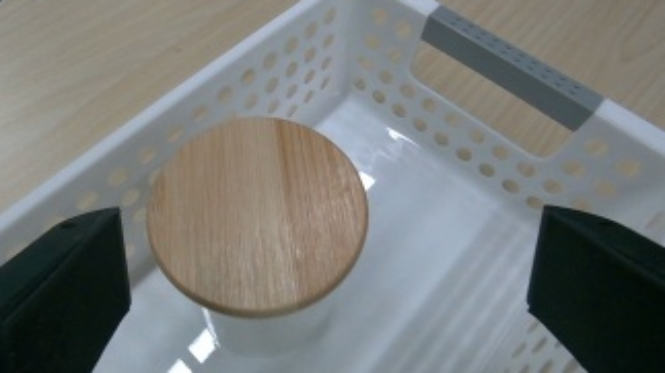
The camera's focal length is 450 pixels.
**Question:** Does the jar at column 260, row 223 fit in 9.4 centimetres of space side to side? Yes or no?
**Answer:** Yes

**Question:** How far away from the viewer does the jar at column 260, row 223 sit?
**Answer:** 13.2 centimetres

